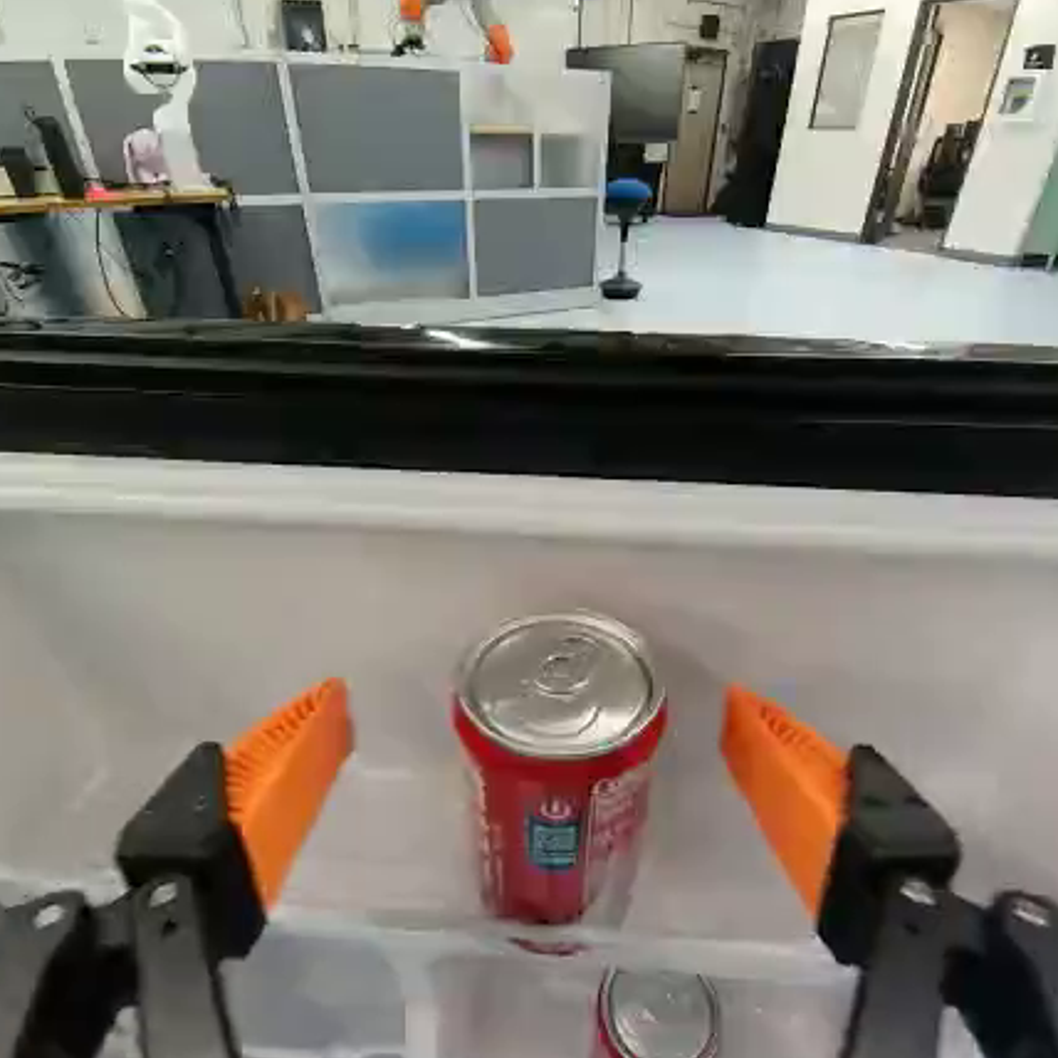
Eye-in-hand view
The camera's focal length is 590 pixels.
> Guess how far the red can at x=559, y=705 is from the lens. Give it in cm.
14.9
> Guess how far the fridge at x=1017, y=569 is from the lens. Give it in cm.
15.2
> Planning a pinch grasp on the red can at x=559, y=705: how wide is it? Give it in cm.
4.4
